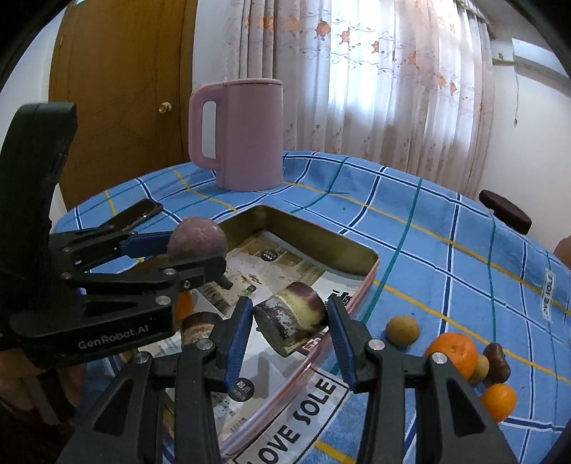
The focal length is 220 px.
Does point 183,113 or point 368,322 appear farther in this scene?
point 183,113

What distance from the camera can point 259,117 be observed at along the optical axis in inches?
13.06

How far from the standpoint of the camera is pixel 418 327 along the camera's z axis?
0.481 feet

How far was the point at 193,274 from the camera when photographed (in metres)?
0.121

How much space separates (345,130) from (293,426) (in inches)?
49.87

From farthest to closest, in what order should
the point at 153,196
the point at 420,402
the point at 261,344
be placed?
the point at 153,196
the point at 261,344
the point at 420,402

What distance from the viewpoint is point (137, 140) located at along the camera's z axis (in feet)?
2.473

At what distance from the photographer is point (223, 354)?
7.1cm

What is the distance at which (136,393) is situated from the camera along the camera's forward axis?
1.76 inches

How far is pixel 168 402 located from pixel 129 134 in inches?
42.44

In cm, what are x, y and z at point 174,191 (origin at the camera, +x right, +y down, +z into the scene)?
(-22.4, -10.7, 38.4)

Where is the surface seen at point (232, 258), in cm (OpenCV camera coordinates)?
(-6.0, 1.4, 23.6)

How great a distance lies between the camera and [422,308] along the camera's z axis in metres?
0.182

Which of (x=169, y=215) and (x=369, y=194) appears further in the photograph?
(x=369, y=194)

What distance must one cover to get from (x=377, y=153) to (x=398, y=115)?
29.7 centimetres

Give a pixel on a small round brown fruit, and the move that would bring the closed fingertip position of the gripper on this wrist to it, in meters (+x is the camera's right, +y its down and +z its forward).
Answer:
(402, 330), offset (0.090, 0.031, 0.018)

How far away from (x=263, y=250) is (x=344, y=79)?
1107mm

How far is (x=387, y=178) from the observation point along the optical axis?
35.3 centimetres
